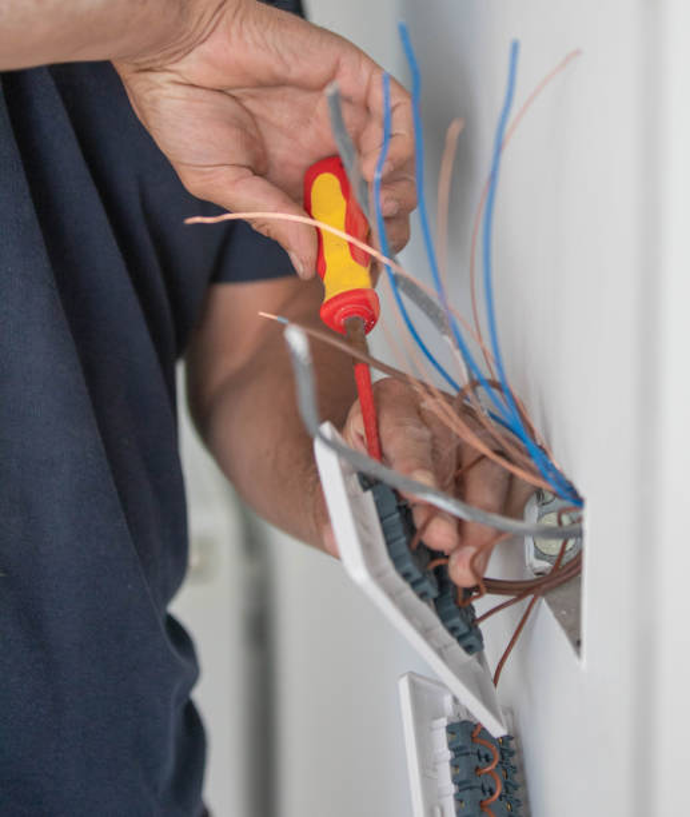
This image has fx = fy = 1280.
The real width of the blue wire at pixel <490, 293> is roughly 0.3 cm.
A gripper closing on the screwdriver at pixel <345, 274> needs an opening of about 2.6 cm.
The distance from the screwdriver at pixel <345, 274> to the brown wire at pixel <525, 618> is 20.6 cm.
The distance between the lens and the brown wire at pixel <525, 618> is 67.4 cm.
In reality, the brown wire at pixel <525, 618> is 0.3 cm wide.
